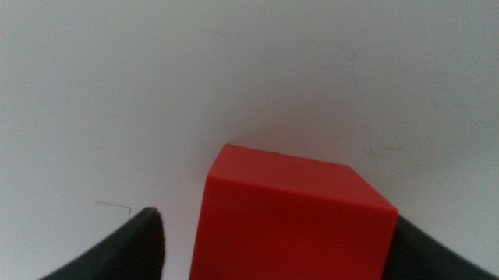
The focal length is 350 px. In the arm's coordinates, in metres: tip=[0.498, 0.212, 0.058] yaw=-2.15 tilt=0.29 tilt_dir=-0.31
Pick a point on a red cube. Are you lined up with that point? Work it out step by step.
Red cube: pixel (288, 210)
Where the gripper would land: (269, 233)
Offset right in the picture ≈ 0.006 m
Offset up in the picture ≈ 0.013 m
Picture right, in the arm's axes = (cos(yaw), sin(yaw)) = (cos(-2.15), sin(-2.15)) = (-0.547, -0.837)
Picture up, in the arm's axes = (-sin(yaw), cos(yaw)) = (0.837, -0.547)
Move = offset right * picture right + offset up * picture up = 0.006 * (-0.547, -0.837) + 0.013 * (0.837, -0.547) = (0.008, -0.012) m
New position = tip + move = (0.498, 0.212) + (0.008, -0.012) = (0.506, 0.200) m
Length of the move = sqrt(0.008^2 + (-0.012)^2) = 0.014 m
Lined up (within 0.02 m)? 0.014 < 0.02, so yes
